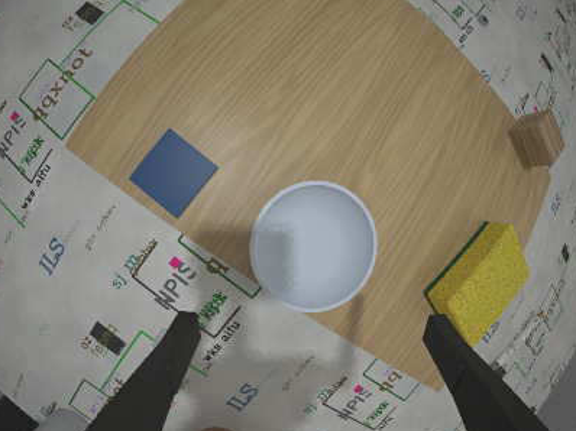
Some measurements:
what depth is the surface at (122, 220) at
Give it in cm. 20.3 cm
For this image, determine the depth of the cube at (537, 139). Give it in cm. 23.6 cm
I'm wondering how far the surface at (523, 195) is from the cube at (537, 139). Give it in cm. 7.3 cm
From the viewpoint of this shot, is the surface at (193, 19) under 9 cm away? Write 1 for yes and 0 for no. 0
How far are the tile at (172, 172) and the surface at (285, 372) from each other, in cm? 18.3 cm
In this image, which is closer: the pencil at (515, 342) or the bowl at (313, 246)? The bowl
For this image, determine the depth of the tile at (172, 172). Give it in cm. 20.2 cm
